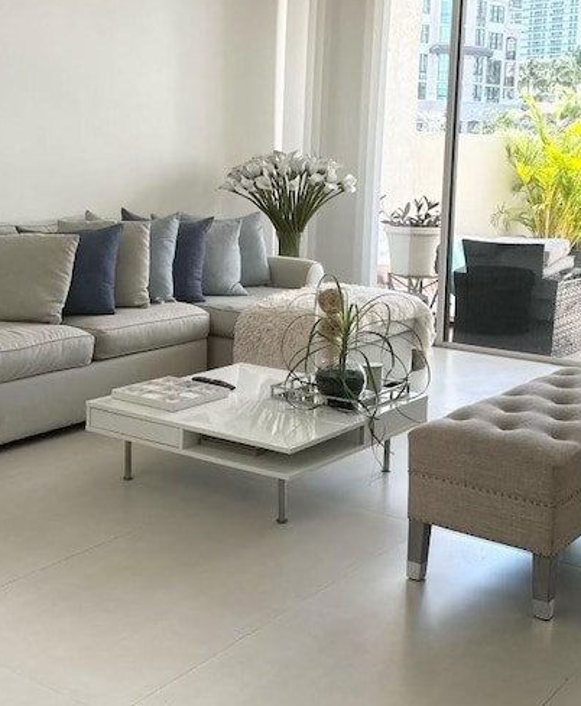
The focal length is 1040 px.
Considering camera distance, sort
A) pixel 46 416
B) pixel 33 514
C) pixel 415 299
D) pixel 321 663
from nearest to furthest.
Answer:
pixel 321 663, pixel 33 514, pixel 46 416, pixel 415 299

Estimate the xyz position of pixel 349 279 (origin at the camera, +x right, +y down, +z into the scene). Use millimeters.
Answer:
(380, -480, 6737)

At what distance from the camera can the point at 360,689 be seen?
8.19 feet

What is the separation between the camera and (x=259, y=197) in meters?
6.14

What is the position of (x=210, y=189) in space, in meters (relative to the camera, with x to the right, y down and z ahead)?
(-0.50, -1.02, 6.43)

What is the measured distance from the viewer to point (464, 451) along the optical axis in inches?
116

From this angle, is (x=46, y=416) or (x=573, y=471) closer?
(x=573, y=471)

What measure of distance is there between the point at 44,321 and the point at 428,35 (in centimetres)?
332

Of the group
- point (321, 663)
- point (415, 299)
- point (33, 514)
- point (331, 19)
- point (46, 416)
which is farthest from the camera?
point (331, 19)

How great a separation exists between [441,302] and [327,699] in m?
4.37

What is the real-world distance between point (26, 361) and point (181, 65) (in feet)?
8.62

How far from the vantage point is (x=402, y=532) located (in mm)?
3501

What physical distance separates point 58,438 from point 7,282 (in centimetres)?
71

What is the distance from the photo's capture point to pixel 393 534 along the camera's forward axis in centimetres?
347

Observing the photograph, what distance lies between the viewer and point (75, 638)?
2668 mm

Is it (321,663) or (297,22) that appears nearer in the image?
(321,663)

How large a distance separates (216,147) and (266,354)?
6.58 ft

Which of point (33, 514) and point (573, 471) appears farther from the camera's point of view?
point (33, 514)

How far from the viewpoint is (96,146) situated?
18.3 feet

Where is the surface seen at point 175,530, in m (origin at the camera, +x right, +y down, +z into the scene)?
(-0.38, 0.58, 3.42)

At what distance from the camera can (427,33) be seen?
642 cm

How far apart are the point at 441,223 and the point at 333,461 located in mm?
3283

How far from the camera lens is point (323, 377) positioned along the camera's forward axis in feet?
12.2
